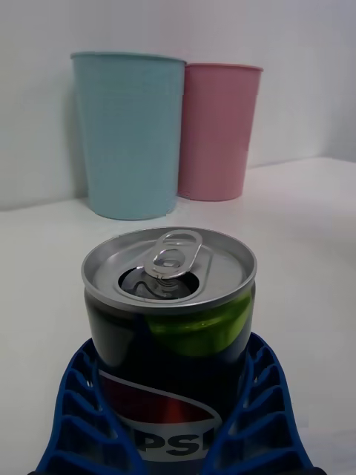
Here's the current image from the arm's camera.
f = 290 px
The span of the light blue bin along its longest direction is two hundred nineteen millimetres.
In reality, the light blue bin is one hundred forty-four millimetres wide.
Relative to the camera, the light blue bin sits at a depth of three hundred eighty-eight millimetres.
